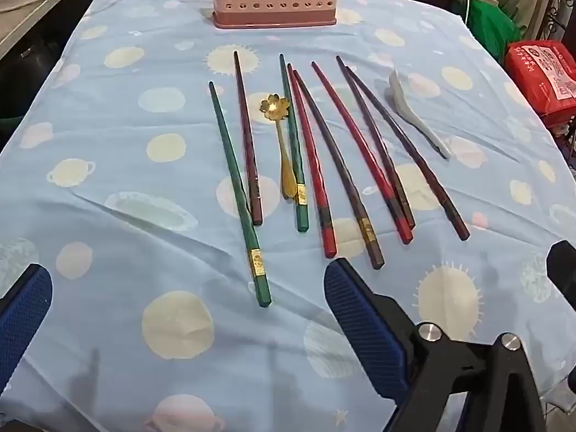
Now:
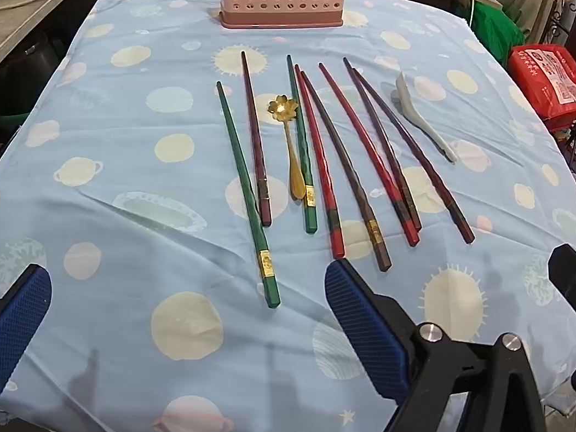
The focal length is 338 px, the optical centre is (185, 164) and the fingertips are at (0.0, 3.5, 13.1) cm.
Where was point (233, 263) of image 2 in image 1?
[224, 262]
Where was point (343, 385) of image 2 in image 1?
[335, 384]
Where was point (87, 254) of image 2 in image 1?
[79, 254]
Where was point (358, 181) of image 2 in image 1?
[351, 179]
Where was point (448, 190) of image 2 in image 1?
[443, 187]
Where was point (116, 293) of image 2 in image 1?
[109, 293]
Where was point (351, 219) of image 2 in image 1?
[343, 217]
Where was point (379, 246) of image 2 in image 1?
[372, 244]
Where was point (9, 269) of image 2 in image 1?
[3, 269]
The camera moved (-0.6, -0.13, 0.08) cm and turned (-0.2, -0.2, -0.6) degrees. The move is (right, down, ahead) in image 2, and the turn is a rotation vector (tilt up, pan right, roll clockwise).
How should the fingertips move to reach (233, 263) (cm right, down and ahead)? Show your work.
In image 1: (224, 262)
Lens distortion: small
With the camera's turn undone = (224, 262) rotated by (0.2, 0.2, 0.6) degrees = (224, 261)
Parallax in x = 224 - 233 = -9 px, too small to triangulate
Depth ≈ 22.2 cm
Right of the camera ≈ 3.3 cm
Down from the camera ≈ 6.8 cm
From the fingertips = (right, down, depth) - fingertips = (3.3, 6.8, 22.2) - (0.0, 3.5, 13.1) = (3.3, 3.3, 9.1) cm
Between the fingers? no
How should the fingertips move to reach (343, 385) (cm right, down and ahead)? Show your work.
In image 1: (335, 384)
Lens distortion: too large to triangulate
Depth ≈ 15.6 cm
Right of the camera ≈ 9.6 cm
Down from the camera ≈ 13.4 cm
From the fingertips = (right, down, depth) - fingertips = (9.6, 13.4, 15.6) - (0.0, 3.5, 13.1) = (9.6, 9.9, 2.5) cm
Between the fingers? no
